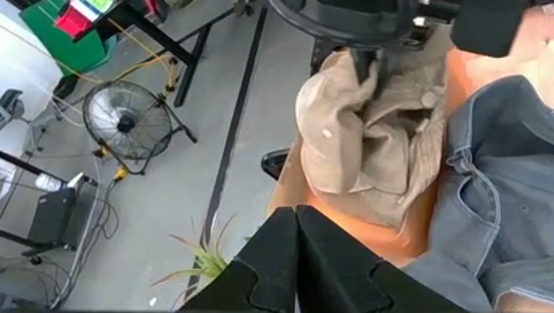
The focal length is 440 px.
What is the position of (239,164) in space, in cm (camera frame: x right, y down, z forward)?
(-19.8, 4.1, 225.7)

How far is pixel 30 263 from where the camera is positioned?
3.284m

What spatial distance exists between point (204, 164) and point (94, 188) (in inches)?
49.94

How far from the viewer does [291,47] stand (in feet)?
8.058

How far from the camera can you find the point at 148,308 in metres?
2.177

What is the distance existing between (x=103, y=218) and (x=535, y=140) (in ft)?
9.823

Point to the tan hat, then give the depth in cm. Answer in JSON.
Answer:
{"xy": [373, 136], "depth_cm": 42.4}

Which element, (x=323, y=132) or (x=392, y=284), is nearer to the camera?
(x=392, y=284)

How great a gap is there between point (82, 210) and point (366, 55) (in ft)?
10.523

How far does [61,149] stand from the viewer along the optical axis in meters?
4.233

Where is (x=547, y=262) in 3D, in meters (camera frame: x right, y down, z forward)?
(0.227, 0.089, 0.373)

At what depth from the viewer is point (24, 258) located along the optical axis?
3346 millimetres

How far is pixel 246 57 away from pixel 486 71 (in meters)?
2.344

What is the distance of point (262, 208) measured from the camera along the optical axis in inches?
77.86

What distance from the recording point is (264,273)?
6.9 centimetres

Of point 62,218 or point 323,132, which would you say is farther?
point 62,218

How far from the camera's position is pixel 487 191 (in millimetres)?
395
